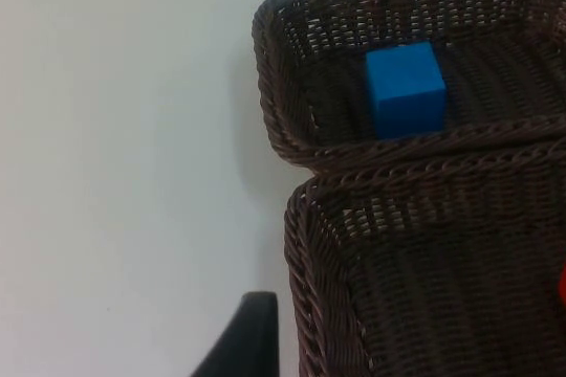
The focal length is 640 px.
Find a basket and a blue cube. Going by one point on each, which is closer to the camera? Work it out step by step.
Basket: at (525, 31), depth ≈ 56.6 cm
Blue cube: at (407, 86), depth ≈ 46.0 cm
Depths: 46.0 < 56.6
Closer to the camera: blue cube
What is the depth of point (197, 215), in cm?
47.9
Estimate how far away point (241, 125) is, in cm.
53.7
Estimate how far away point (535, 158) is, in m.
0.419
